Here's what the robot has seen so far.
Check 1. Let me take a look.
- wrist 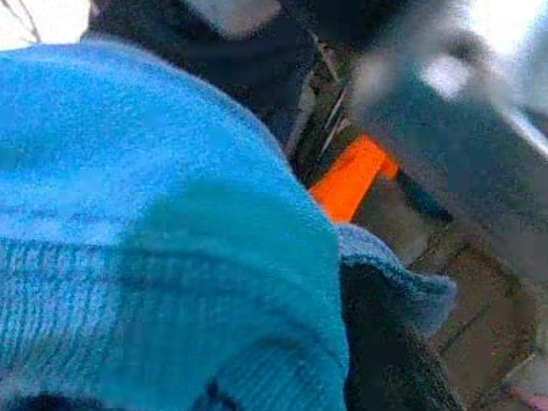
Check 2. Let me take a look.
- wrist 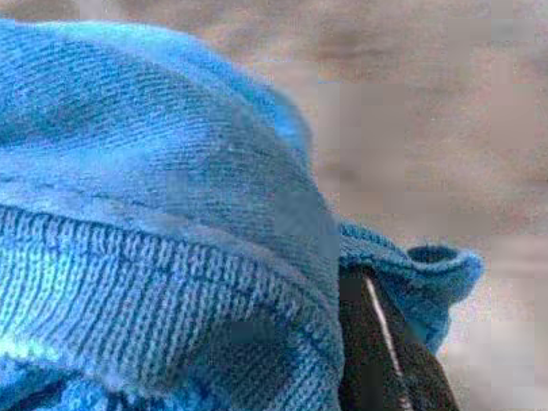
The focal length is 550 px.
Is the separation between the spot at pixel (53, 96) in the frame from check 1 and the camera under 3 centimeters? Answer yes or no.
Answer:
no
